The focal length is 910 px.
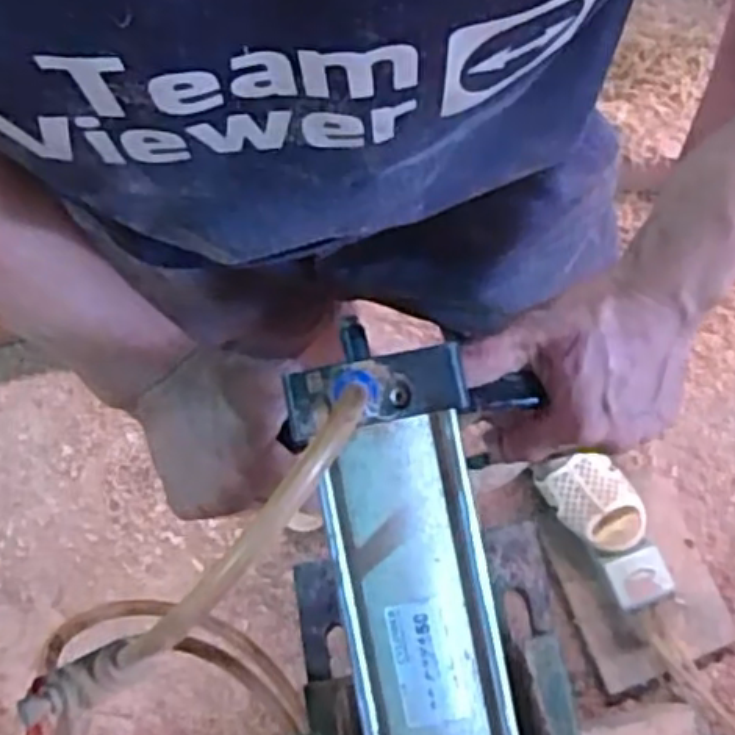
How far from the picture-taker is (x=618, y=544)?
113.1 cm

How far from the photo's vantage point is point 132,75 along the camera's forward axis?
0.283m

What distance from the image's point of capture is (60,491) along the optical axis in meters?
1.282

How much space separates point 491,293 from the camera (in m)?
0.590

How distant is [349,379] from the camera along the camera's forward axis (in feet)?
1.184

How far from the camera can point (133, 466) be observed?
127.7 cm

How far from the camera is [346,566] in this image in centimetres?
37.8

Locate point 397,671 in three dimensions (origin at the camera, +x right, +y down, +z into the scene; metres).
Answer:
(0.013, 0.124, 0.374)

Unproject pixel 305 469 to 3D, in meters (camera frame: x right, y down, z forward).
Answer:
(-0.021, 0.036, 0.322)

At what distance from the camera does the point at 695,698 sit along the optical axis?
111.9 cm

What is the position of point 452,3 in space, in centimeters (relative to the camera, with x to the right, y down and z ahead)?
(2.5, -10.7, 26.5)

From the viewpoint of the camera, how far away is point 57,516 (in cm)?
127.4

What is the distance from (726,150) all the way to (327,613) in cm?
32.0
